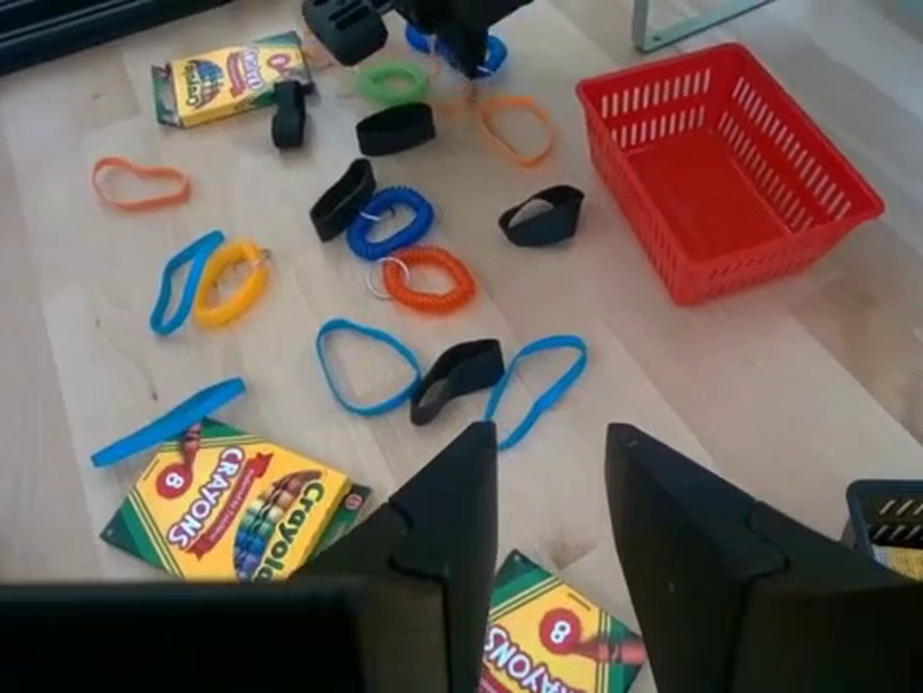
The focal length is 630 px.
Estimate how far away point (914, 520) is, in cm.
25.6
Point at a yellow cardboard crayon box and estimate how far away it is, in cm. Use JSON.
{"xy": [210, 85], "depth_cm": 46.2}
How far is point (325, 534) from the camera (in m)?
0.294
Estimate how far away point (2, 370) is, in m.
0.354
